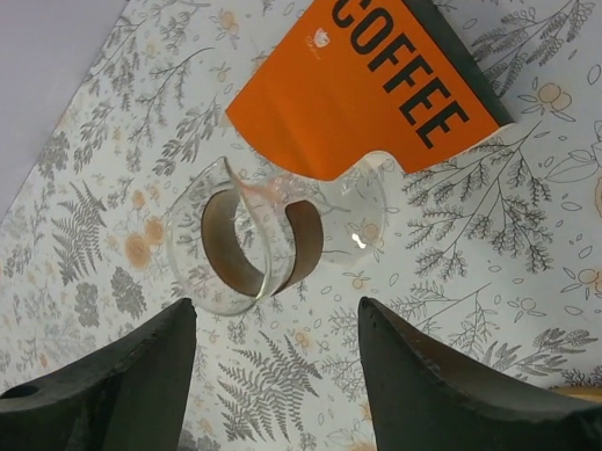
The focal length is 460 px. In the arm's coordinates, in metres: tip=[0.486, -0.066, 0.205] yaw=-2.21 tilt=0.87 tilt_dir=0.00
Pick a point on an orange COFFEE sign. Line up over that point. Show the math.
Orange COFFEE sign: pixel (358, 80)
Spot straight below the gripper: (444, 231)
Gap right in the picture ~ -0.034 m
Gap up in the picture ~ 0.091 m
Picture right, in the arm's axes = (cos(yaw), sin(yaw)) = (cos(-2.21), sin(-2.21)) = (-0.597, -0.803)
Picture up, in the arm's axes = (-sin(yaw), cos(yaw)) = (0.803, -0.597)
Move = gap right * picture right + gap up * picture up = -0.034 * (-0.597, -0.803) + 0.091 * (0.803, -0.597) = (0.093, -0.027) m
Target = tip + move = (0.486, -0.066) + (0.093, -0.027) = (0.579, -0.093) m
Distance to move = sqrt(0.093**2 + (-0.027)**2) = 0.097 m
Lined up before the move (within 0.02 m)? 0.097 >= 0.02, so no
